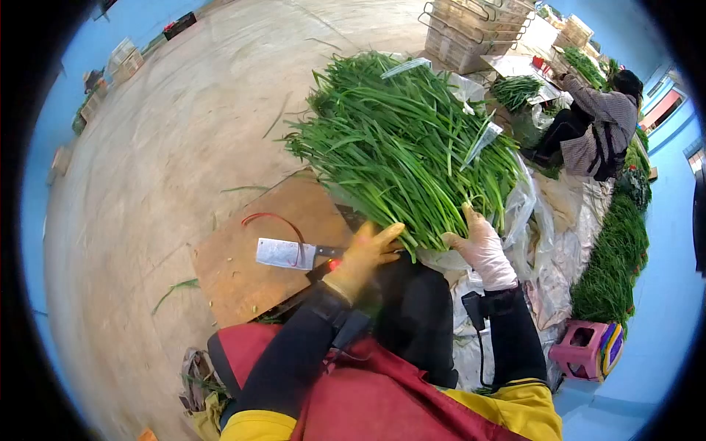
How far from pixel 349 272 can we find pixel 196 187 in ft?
3.30

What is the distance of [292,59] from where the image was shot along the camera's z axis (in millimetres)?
1163

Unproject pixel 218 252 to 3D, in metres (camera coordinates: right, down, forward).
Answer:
(-0.444, 0.096, 0.563)

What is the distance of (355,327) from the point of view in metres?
0.31

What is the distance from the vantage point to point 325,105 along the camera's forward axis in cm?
52.5

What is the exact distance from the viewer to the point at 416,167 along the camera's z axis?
0.42 m

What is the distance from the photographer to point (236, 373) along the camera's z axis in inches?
12.54

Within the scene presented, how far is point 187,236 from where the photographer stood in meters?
0.78

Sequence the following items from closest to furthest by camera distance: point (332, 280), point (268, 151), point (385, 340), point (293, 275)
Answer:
point (332, 280) < point (385, 340) < point (293, 275) < point (268, 151)

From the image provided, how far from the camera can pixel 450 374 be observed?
404mm

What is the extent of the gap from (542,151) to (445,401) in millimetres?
1351

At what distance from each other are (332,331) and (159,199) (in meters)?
1.22

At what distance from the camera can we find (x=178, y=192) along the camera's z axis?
2.784 ft

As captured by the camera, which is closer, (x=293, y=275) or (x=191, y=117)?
(x=293, y=275)

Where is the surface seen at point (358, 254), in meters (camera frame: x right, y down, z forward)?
(-0.015, 0.056, 0.371)

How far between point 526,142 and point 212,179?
64.97 inches

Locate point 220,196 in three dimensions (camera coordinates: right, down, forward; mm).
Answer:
(-685, -112, 894)

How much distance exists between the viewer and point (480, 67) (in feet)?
4.08

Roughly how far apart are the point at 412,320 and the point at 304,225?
1.214 ft

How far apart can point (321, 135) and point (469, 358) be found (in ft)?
3.29

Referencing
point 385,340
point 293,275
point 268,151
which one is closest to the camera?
point 385,340

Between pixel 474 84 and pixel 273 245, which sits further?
pixel 273 245

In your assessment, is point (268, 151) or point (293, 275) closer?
point (293, 275)
